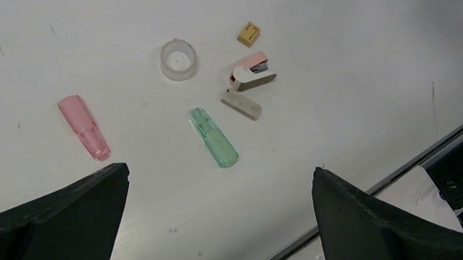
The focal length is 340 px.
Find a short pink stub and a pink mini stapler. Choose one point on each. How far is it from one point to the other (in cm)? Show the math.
Short pink stub: pixel (73, 108), depth: about 39.3 cm
Pink mini stapler: pixel (252, 72), depth: about 46.5 cm
Difference in the image plane: about 21.9 cm
Depth difference = 46.5 - 39.3 = 7.2 cm
Straight-line distance = sqrt(difference in the image plane^2 + depth difference^2) = sqrt(21.9^2 + 7.2^2) = 23.1 cm
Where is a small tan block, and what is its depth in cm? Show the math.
Pixel: (250, 32)
Edges: (242, 43), (256, 25)
Span in pixels = sqrt((256 - 242)^2 + (43 - 25)^2) = 23 px
Actual span: about 3.5 cm
Depth = focal length * actual span / span in pixels = 340 * 3.5 / 23 = 51.7 cm
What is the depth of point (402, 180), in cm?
48.0
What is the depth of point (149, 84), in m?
0.439
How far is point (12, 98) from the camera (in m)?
0.389
